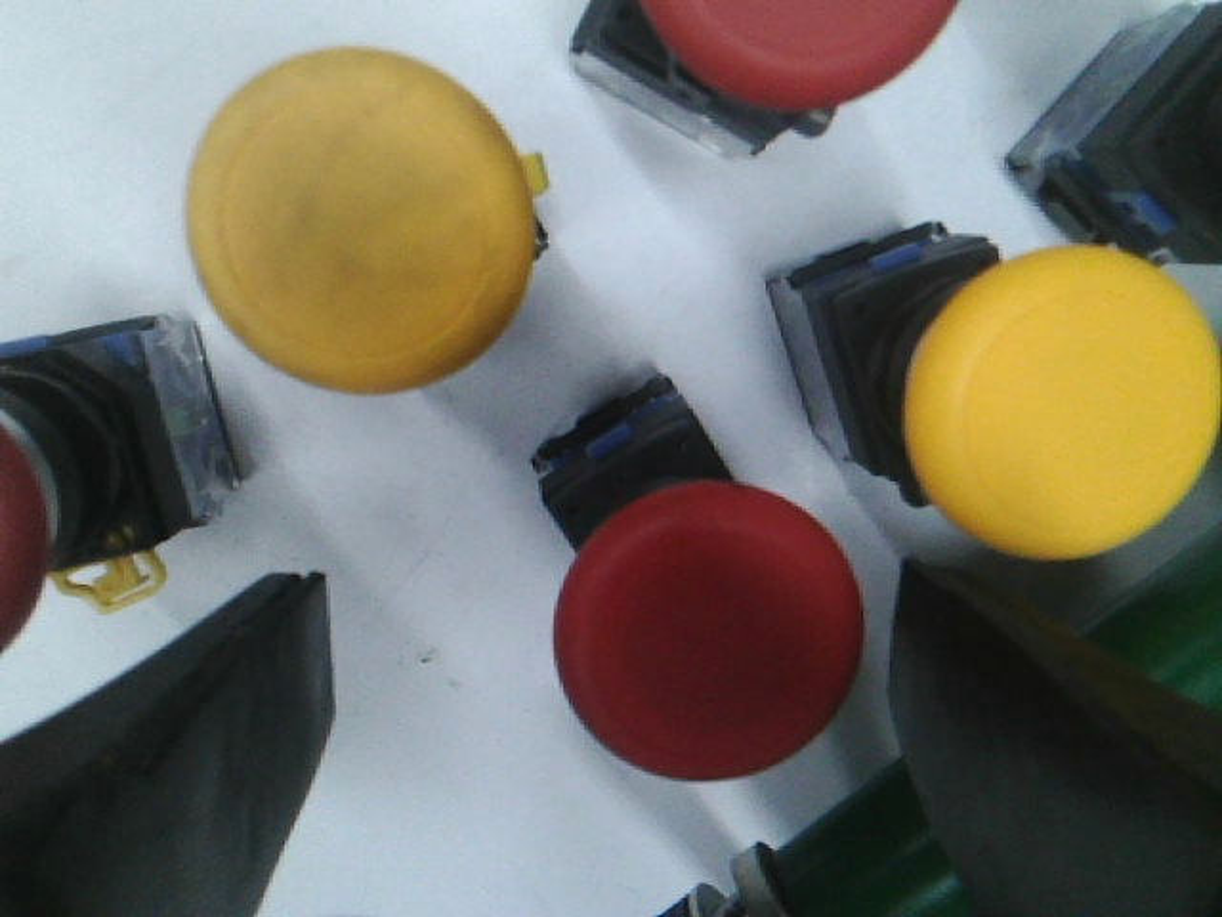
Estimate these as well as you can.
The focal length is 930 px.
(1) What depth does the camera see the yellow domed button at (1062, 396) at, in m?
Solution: 0.111 m.
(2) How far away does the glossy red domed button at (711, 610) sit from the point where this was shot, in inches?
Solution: 4.4 in.
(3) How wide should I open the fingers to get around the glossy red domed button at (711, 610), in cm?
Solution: 3.7 cm.
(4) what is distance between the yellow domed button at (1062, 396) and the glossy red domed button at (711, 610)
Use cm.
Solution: 4.9 cm.
